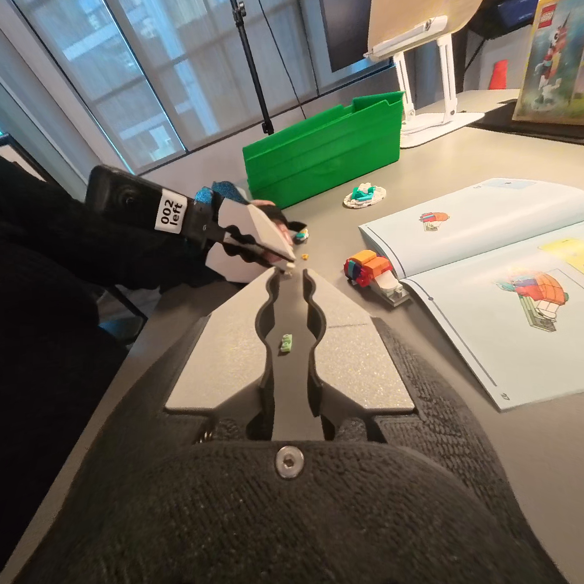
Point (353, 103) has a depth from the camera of 0.56 m.
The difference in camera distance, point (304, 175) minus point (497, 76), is -0.68 m.
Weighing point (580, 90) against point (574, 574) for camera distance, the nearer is point (574, 574).
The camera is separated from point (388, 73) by 2.34 m.
